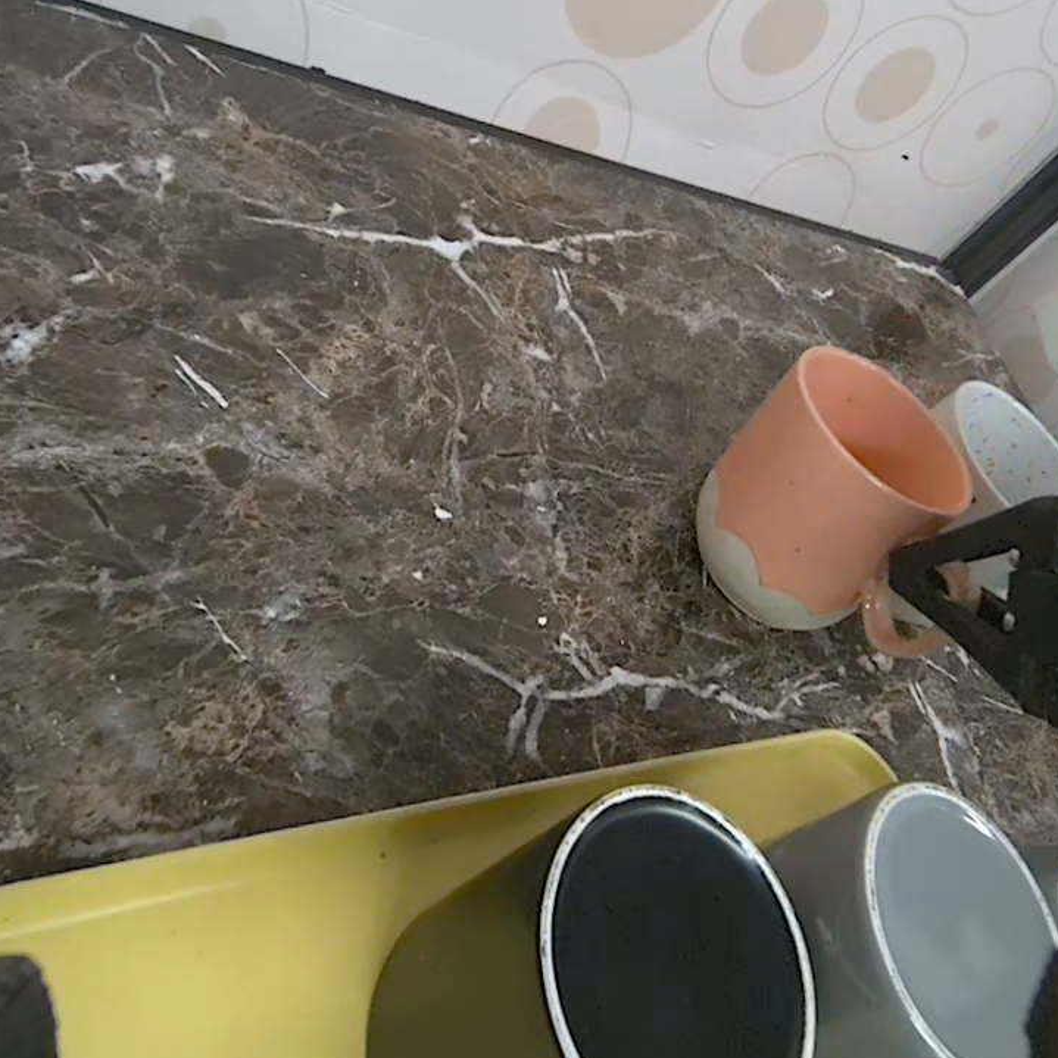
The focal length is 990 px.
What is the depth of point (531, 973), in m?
0.216
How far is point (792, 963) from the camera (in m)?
0.247
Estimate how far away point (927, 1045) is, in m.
0.235
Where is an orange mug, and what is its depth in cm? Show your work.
Pixel: (839, 477)
Edges: (810, 628), (871, 363)
Size in the image = √((871 - 810)² + (628 - 363)²) = 272 px
Actual size ≈ 12.0 cm
Depth = focal length · actual size / size in the image = 990 · 12.0 / 272 = 43.7 cm
